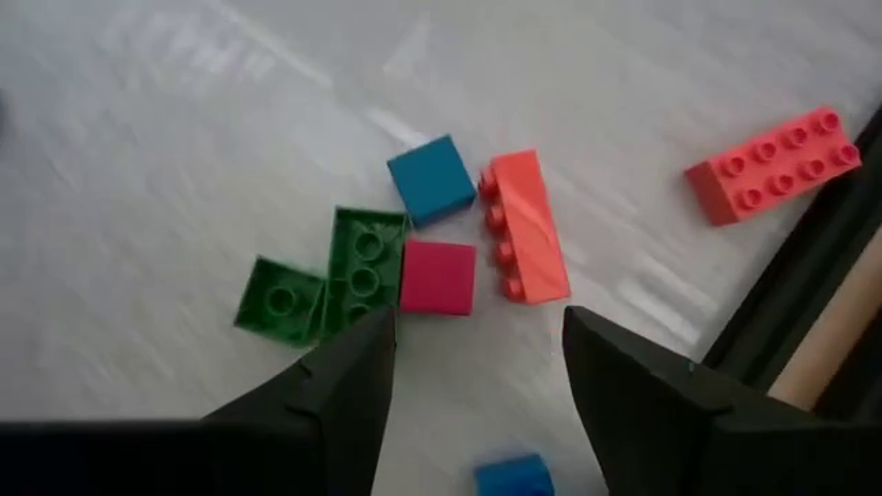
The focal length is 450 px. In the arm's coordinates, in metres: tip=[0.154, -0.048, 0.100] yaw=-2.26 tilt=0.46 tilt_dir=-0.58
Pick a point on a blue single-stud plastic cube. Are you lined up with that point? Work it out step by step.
Blue single-stud plastic cube: pixel (436, 188)
Going straight down, the gripper lands at: (475, 310)
Offset right in the picture ≈ -0.018 m
Offset up in the picture ≈ 0.053 m
Picture right, in the arm's axes = (cos(yaw), sin(yaw)) = (cos(-2.26), sin(-2.26)) = (-0.636, -0.772)
Picture up, in the arm's axes = (-sin(yaw), cos(yaw)) = (0.772, -0.636)
Move = offset right * picture right + offset up * picture up = -0.018 * (-0.636, -0.772) + 0.053 * (0.772, -0.636) = (0.052, -0.020) m
New position = tip + move = (0.154, -0.048) + (0.052, -0.020) = (0.206, -0.068) m
Distance to move = sqrt(0.052^2 + (-0.020)^2) = 0.056 m
Lined up (within 0.02 m)? 0.056 >= 0.02, so no
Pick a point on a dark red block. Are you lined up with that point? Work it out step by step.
Dark red block: pixel (438, 262)
Going straight down, the gripper lands at: (475, 310)
Offset right in the picture ≈ -0.016 m
Offset up in the picture ≈ 0.021 m
Picture right, in the arm's axes = (cos(yaw), sin(yaw)) = (cos(-2.26), sin(-2.26)) = (-0.636, -0.772)
Picture up, in the arm's axes = (-sin(yaw), cos(yaw)) = (0.772, -0.636)
Move = offset right * picture right + offset up * picture up = -0.016 * (-0.636, -0.772) + 0.021 * (0.772, -0.636) = (0.026, -0.001) m
New position = tip + move = (0.154, -0.048) + (0.026, -0.001) = (0.180, -0.049) m
Distance to move = sqrt(0.026^2 + (-0.001)^2) = 0.026 m
Lined up (within 0.02 m)? 0.026 >= 0.02, so no
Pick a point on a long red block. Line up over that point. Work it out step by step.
Long red block: pixel (794, 157)
Going straight down, the gripper lands at: (475, 310)
Offset right in the picture ≈ 0.148 m
Offset up in the picture ≈ 0.072 m
Picture right, in the arm's axes = (cos(yaw), sin(yaw)) = (cos(-2.26), sin(-2.26)) = (-0.636, -0.772)
Picture up, in the arm's axes = (-sin(yaw), cos(yaw)) = (0.772, -0.636)
Move = offset right * picture right + offset up * picture up = 0.148 * (-0.636, -0.772) + 0.072 * (0.772, -0.636) = (-0.039, -0.160) m
New position = tip + move = (0.154, -0.048) + (-0.039, -0.160) = (0.115, -0.208) m
Distance to move = sqrt((-0.039)^2 + (-0.160)^2) = 0.165 m
Lined up already (within 0.02 m)? 0.165 >= 0.02, so no
